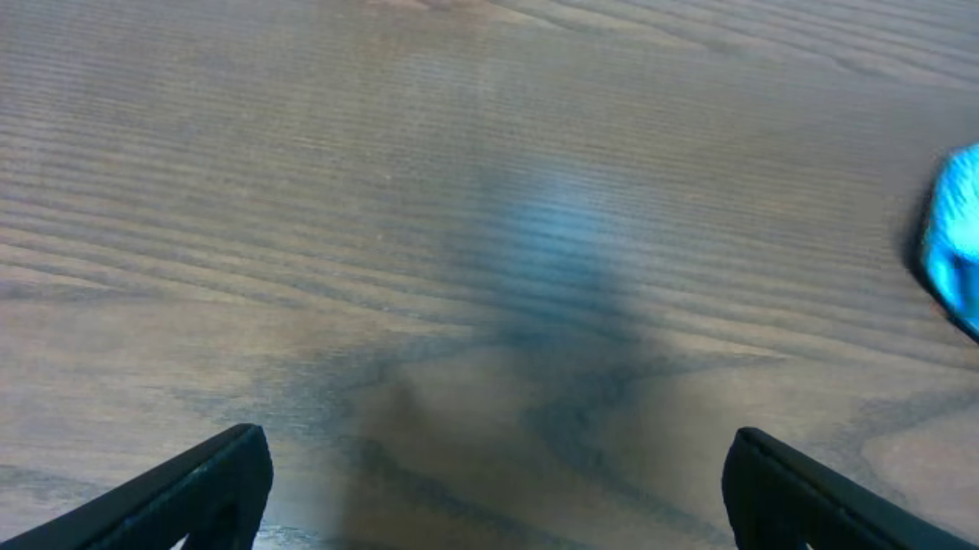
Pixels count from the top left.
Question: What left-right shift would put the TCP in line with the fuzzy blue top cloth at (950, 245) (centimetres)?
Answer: About 21 centimetres right, I think.

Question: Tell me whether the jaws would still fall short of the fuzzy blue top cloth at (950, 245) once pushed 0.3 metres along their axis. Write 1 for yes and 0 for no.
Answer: 0

